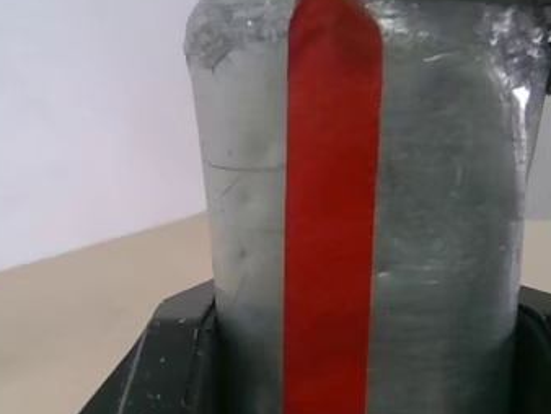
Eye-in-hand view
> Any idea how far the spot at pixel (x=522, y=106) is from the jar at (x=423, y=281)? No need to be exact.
Approx. 2 centimetres
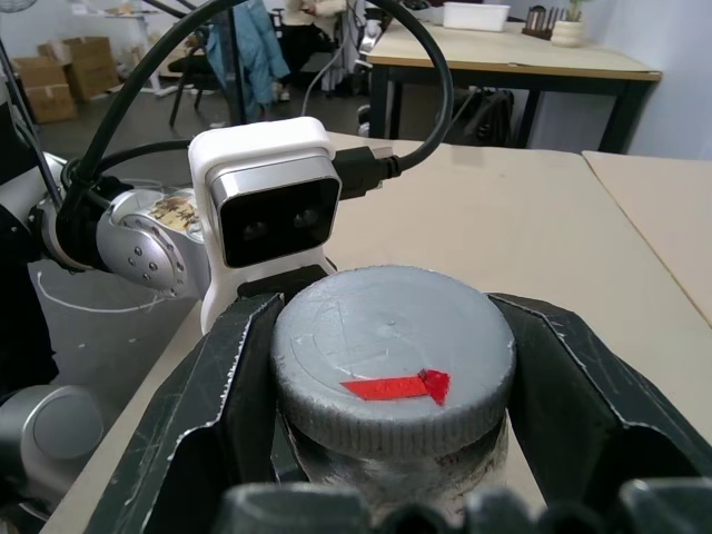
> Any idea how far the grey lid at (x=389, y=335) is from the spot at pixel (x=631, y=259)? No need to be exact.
Approx. 43 centimetres
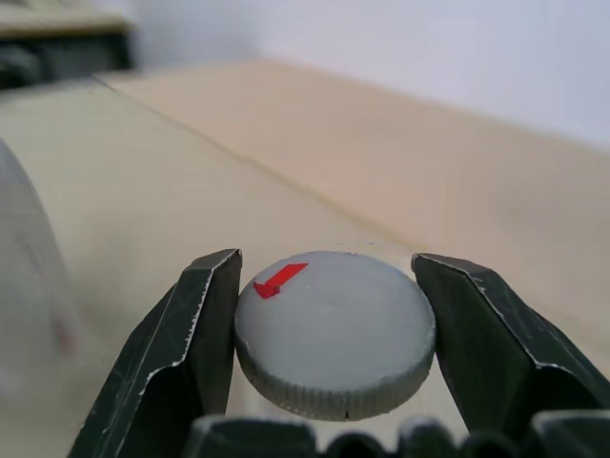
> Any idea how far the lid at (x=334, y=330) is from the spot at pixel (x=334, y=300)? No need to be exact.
Approx. 1 centimetre
